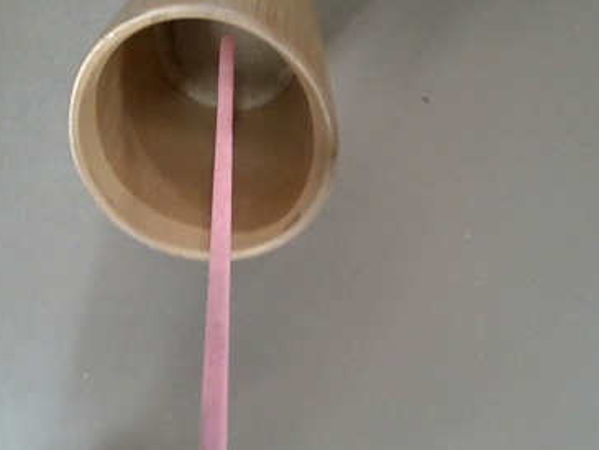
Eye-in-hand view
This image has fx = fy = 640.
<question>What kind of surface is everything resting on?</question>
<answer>A plain grey surface</answer>
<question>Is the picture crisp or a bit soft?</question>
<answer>A bit soft and grainy</answer>
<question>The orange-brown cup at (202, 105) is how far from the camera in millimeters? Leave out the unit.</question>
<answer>305</answer>
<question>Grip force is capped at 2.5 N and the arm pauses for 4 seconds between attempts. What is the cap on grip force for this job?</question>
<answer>2.5 N</answer>
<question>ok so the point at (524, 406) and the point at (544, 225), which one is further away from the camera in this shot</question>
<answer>point at (524, 406)</answer>
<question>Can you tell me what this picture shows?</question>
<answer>A light brown, wood-like cylindrical cup lies on its side with a long, thin pink strip reaching into its opening, on a plain grey surface.</answer>
